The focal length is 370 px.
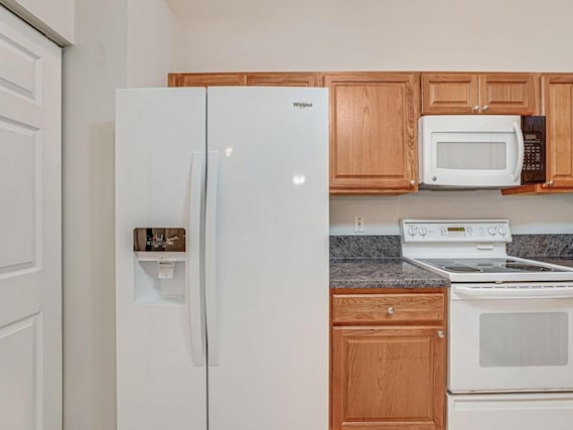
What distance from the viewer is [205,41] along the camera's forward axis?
249 cm

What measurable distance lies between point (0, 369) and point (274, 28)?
2.34 meters

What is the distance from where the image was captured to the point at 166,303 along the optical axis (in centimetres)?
156

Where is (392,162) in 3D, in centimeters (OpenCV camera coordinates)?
(61, -30, 213)

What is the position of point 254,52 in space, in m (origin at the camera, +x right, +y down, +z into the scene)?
(-0.22, -1.08, 2.49)

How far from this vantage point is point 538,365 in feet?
5.77

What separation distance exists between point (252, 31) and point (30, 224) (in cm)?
179

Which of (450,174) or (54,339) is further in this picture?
(450,174)

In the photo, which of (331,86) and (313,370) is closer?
(313,370)

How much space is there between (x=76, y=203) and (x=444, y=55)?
7.85ft

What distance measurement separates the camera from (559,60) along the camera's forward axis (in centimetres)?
247

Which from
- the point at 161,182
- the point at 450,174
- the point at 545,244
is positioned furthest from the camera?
the point at 545,244

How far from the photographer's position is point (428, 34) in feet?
8.15

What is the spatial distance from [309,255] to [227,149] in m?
0.56

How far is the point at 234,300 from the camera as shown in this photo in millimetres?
1557

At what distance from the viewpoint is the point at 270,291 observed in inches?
61.5

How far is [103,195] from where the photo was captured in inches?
66.8

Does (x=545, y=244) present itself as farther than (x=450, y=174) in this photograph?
Yes

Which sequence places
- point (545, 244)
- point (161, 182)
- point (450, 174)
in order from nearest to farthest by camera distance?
point (161, 182) → point (450, 174) → point (545, 244)

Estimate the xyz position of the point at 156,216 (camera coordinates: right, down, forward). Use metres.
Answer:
(-0.54, 0.00, 1.55)

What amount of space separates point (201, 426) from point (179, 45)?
2.16 m

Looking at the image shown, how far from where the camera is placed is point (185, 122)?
5.06ft

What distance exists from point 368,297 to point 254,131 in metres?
0.93
